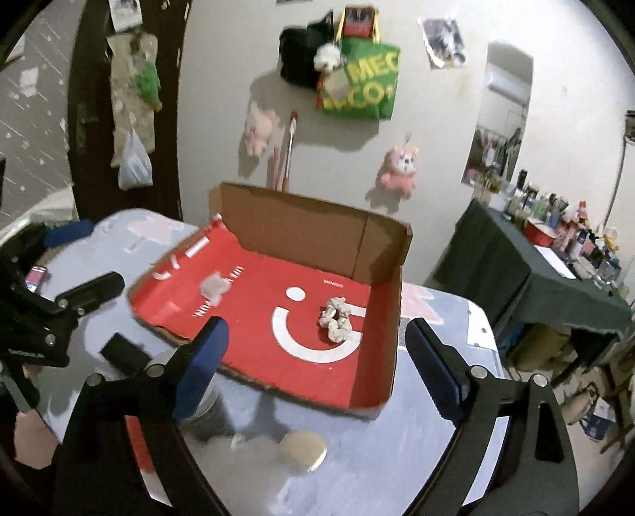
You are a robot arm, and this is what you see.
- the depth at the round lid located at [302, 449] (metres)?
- Estimated at 0.150 m.
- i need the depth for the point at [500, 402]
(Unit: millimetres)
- About 48 mm from the camera.
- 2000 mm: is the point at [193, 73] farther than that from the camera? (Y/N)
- N
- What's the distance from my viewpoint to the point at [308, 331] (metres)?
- 0.346 m or so.
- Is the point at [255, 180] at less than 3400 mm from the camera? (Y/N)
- Y
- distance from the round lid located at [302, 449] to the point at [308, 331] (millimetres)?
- roughly 201 mm
